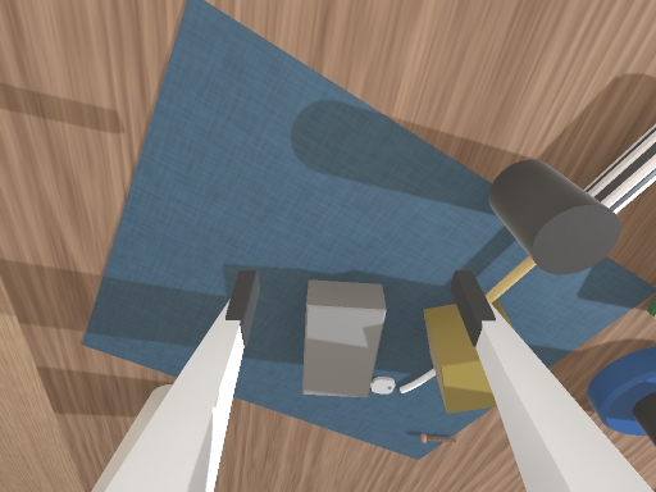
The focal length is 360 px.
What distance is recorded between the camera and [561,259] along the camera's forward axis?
167 mm

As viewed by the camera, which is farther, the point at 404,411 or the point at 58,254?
the point at 404,411

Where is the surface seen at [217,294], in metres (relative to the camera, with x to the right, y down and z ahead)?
(-0.077, 0.033, 0.253)

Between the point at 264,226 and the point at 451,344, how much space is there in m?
0.138

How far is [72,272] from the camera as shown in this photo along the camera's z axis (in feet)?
0.806

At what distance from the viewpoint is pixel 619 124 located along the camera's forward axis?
0.188m

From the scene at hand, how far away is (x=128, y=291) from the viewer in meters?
0.253

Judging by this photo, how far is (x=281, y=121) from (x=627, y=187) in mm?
181

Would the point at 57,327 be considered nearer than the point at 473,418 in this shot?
Yes

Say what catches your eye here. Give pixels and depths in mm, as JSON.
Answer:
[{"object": "screwdriver", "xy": [607, 191], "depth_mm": 191}, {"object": "key", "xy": [382, 385], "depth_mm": 301}, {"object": "block", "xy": [341, 337], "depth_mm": 236}, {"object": "bolt", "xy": [436, 438], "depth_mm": 341}, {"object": "cube", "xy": [458, 360], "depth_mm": 217}, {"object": "cylinder", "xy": [554, 218], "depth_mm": 156}]

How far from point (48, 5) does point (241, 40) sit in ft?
0.285

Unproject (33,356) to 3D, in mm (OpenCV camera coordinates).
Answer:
(-237, 89, 293)

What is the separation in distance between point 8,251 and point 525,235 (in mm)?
308

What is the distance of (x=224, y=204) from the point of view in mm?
215

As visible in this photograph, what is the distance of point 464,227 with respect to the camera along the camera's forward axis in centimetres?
22.2

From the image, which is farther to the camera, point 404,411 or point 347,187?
point 404,411

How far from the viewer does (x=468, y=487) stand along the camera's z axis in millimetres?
402

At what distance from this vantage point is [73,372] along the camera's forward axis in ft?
0.994
